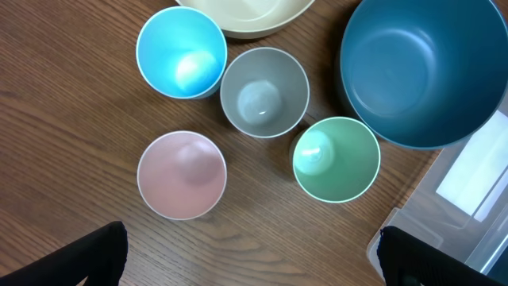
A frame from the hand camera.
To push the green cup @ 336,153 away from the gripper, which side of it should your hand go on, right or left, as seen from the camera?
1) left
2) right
1
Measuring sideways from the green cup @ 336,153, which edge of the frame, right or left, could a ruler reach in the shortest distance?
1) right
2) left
1
